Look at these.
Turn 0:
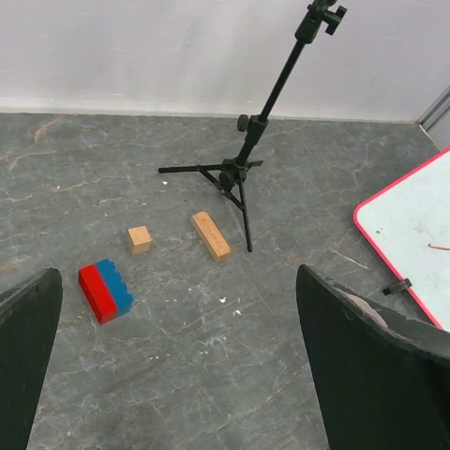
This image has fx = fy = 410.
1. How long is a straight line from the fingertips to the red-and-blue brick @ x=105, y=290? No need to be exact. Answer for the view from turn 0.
340 millimetres
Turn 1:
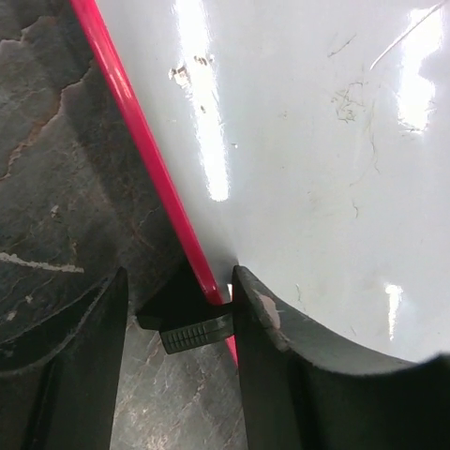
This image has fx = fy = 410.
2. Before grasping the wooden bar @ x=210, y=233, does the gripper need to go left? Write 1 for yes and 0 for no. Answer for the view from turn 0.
0
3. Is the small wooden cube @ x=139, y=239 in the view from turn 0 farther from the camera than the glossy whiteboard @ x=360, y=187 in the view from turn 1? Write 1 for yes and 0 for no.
1
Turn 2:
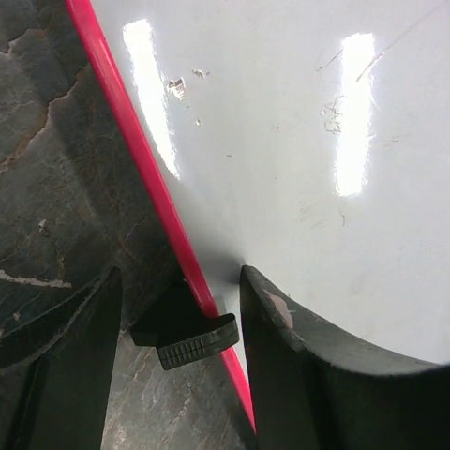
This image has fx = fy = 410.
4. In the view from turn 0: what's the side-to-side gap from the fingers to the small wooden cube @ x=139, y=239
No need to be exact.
53 millimetres to the left
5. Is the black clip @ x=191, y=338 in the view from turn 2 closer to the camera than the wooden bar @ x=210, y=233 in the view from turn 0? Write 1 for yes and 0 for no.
1
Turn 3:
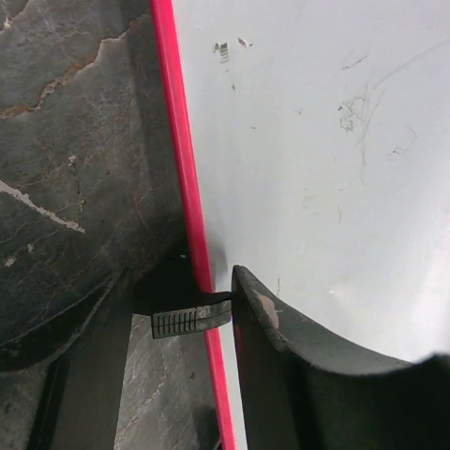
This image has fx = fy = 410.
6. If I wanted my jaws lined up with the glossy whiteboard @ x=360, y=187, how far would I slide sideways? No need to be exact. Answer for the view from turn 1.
64 millimetres to the right
